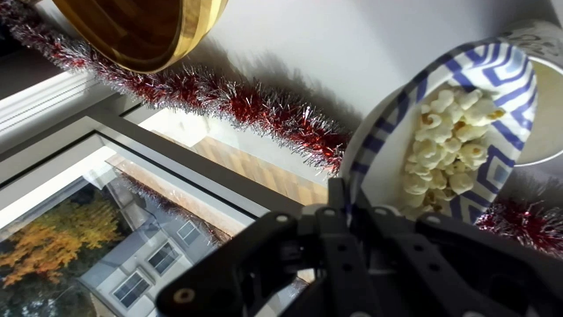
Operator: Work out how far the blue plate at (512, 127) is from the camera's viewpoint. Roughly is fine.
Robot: Approximately 176 millimetres.
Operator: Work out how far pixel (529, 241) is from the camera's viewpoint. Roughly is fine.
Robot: Approximately 360 millimetres.
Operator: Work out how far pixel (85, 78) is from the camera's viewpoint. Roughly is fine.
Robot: Approximately 856 millimetres.
